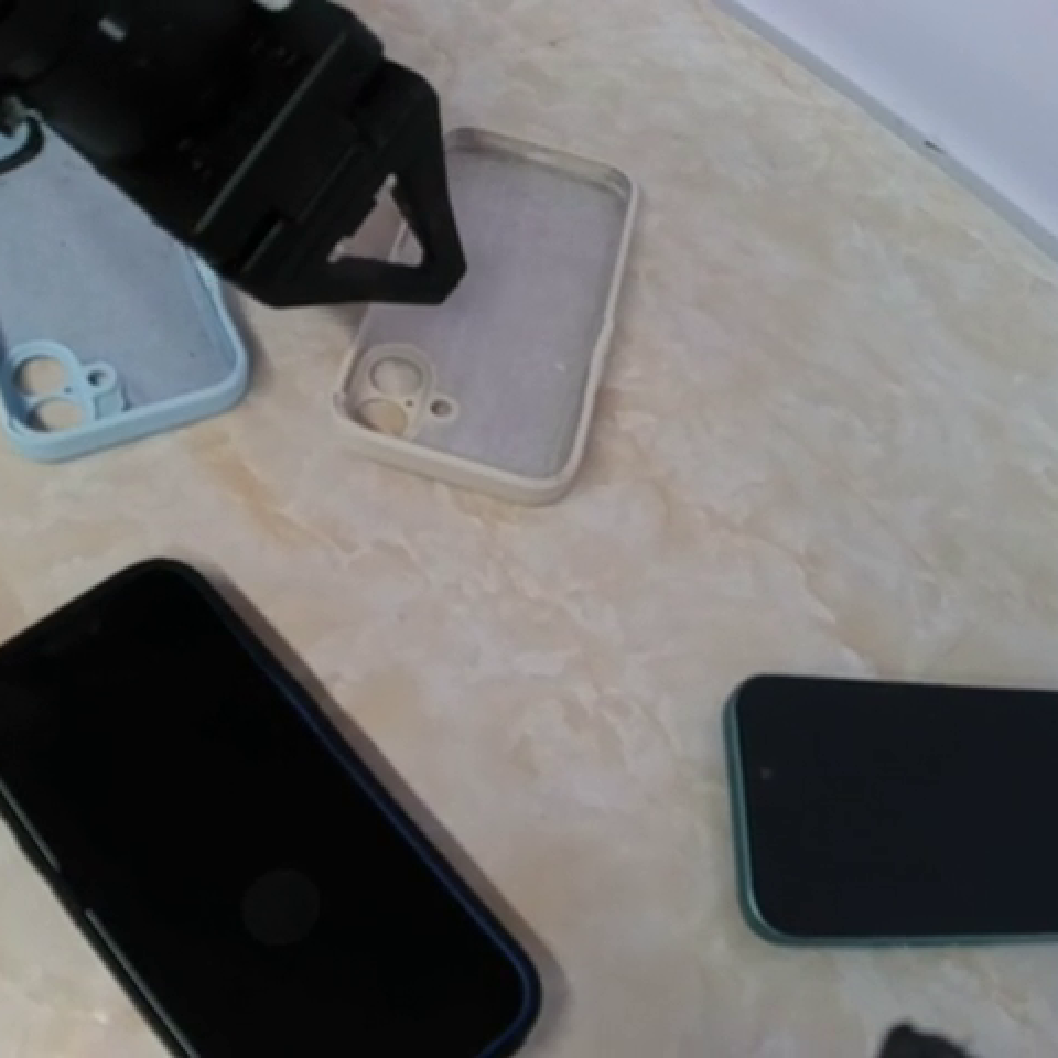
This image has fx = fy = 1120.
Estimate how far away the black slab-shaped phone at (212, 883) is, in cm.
25.9
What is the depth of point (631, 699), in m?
0.292
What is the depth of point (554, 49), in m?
0.448
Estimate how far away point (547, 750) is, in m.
0.283
